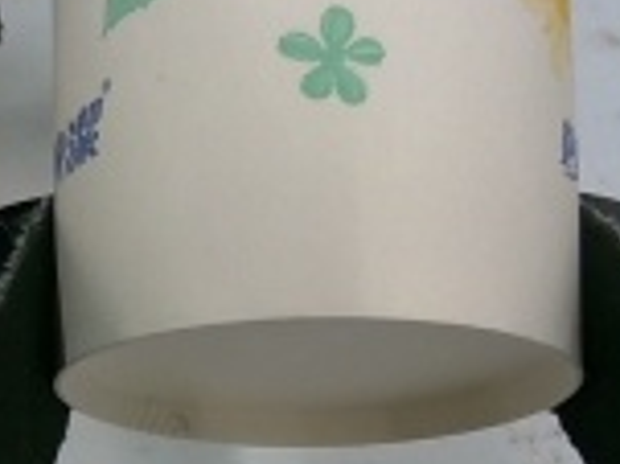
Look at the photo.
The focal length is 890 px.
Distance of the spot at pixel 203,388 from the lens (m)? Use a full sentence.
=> From the viewpoint of this photo, the spot at pixel 203,388 is 0.097 m away.
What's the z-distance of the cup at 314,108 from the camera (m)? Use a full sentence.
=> In camera coordinates, the cup at 314,108 has a depth of 0.082 m.
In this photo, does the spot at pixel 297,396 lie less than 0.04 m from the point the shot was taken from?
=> No
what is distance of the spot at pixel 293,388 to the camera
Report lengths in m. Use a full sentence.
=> In this image, the depth of the spot at pixel 293,388 is roughly 0.098 m.
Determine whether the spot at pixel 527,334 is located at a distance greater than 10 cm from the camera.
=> No
